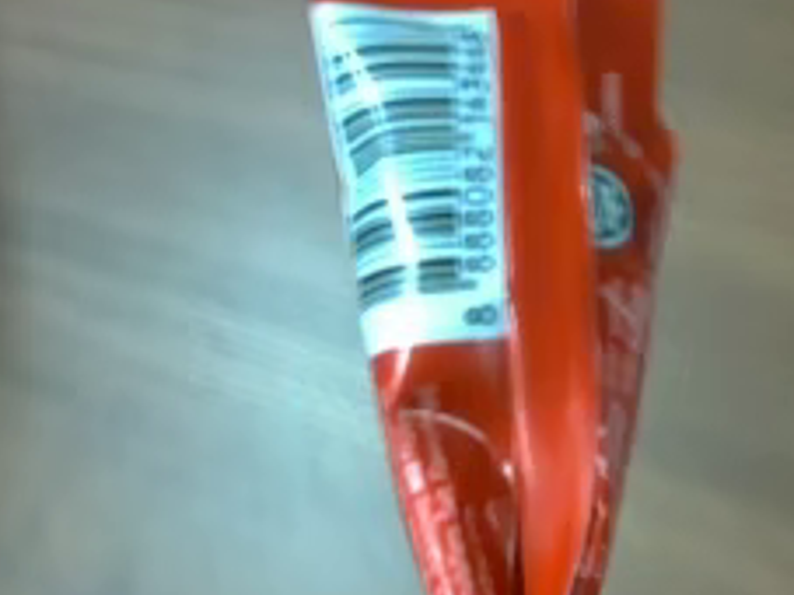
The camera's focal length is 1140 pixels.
Depth of the white barcode label from the viewer? Roughly is fine. Say it as you would aloud.
Ten centimetres.
is the white barcode label thinner than 3 centimetres across
Yes.
